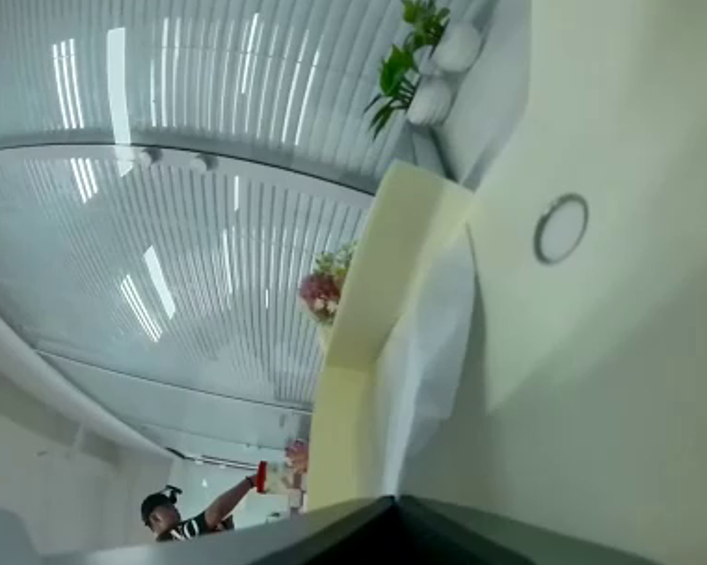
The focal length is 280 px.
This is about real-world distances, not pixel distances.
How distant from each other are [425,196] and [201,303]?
750mm

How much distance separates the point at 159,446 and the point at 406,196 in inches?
136.06

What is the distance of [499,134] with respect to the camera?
18.5 cm

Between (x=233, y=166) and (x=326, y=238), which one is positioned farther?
(x=326, y=238)

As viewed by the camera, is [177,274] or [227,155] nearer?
[227,155]

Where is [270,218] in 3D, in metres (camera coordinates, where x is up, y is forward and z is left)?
(0.129, 0.569, 0.163)

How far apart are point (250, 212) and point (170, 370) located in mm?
899

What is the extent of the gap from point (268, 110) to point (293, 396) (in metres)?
1.06

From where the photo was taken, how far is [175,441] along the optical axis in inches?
82.52

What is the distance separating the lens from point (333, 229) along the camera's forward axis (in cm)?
57.7

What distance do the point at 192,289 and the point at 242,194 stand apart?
1.105 feet

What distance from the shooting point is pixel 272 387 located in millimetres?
1102

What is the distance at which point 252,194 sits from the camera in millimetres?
534

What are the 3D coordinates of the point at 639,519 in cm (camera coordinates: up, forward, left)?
(-6.2, 3.5, -8.0)

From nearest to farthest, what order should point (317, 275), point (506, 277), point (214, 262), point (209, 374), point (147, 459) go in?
point (506, 277) → point (317, 275) → point (214, 262) → point (209, 374) → point (147, 459)

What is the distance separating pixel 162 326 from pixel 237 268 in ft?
1.38

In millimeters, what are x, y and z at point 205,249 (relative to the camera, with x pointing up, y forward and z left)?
(83, 631, 334)

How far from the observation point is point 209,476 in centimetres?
282.3

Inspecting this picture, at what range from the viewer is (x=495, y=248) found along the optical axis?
0.476ft

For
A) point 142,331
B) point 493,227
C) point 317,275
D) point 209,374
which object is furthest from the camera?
point 209,374

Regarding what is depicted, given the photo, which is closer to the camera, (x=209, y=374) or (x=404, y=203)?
(x=404, y=203)

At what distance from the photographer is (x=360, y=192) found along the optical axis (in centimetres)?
50.2

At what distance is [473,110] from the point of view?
0.810 ft
